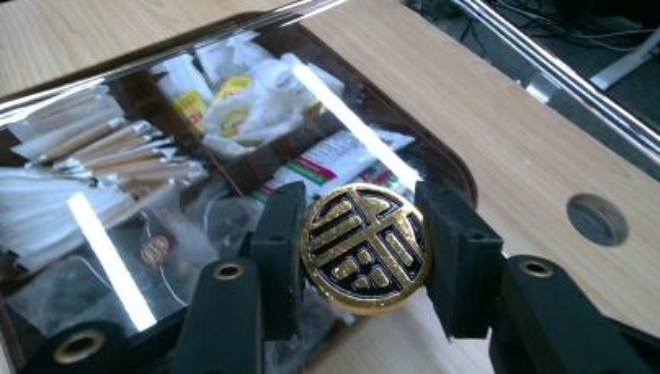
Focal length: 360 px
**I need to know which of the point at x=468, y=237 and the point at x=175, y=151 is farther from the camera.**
the point at x=175, y=151

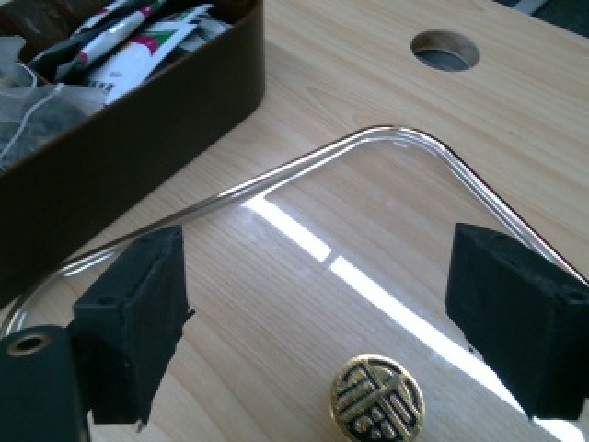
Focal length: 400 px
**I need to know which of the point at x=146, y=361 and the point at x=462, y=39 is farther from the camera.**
the point at x=462, y=39

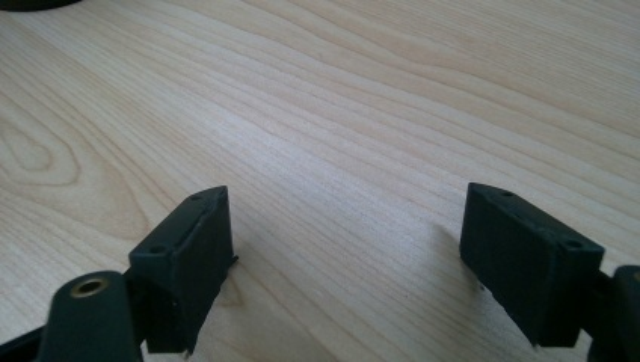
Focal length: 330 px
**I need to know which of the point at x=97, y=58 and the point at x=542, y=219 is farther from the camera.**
the point at x=97, y=58

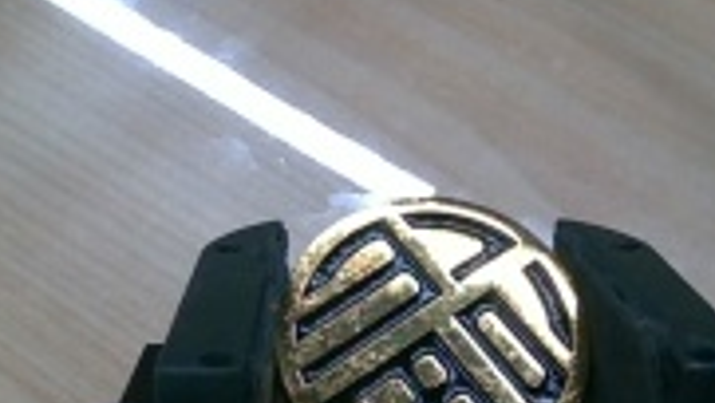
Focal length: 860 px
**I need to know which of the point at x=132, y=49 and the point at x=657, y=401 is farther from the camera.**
the point at x=132, y=49

